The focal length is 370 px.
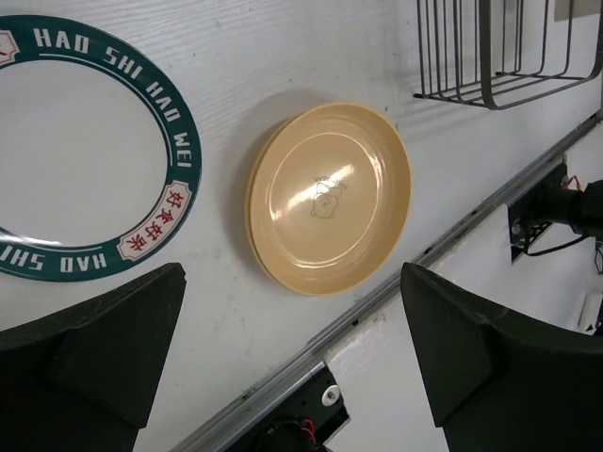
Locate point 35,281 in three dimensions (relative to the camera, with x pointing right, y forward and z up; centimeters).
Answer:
(-20.0, 27.2, -3.7)

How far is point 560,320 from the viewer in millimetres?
865

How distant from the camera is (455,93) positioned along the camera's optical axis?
1.597 ft

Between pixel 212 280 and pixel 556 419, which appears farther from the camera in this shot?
pixel 212 280

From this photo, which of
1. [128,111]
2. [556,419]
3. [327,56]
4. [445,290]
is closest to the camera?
[556,419]

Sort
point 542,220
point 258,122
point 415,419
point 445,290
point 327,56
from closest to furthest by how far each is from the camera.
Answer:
point 445,290 < point 258,122 < point 327,56 < point 415,419 < point 542,220

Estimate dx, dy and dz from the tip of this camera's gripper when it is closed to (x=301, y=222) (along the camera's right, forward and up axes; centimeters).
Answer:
(0.3, 23.2, 2.5)

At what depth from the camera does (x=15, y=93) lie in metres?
0.24

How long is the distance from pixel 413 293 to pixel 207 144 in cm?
24.5

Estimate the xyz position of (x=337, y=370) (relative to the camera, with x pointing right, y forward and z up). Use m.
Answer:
(0.043, 0.474, -0.180)

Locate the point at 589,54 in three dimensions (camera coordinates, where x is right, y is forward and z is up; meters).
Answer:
(0.523, 0.670, 0.325)

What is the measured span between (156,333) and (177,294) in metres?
0.02

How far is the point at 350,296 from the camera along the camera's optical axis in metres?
0.46

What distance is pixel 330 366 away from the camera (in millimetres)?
465

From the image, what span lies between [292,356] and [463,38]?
45.3 cm

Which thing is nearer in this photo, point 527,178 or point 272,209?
point 272,209

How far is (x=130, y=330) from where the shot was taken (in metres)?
0.11

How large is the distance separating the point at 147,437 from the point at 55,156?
0.879ft

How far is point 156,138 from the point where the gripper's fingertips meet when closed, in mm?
202

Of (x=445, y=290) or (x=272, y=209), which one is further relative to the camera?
(x=272, y=209)

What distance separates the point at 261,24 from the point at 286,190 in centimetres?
15.0

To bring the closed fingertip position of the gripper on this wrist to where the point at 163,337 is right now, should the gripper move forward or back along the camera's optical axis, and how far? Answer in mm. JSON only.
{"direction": "back", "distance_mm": 18}

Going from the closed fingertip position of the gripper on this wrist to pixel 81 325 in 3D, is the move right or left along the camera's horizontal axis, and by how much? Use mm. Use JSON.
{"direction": "left", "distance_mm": 46}

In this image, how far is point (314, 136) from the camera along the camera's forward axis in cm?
36.2

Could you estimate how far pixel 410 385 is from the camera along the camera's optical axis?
0.57 metres

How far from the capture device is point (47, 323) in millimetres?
87

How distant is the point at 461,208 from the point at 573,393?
53.8 cm
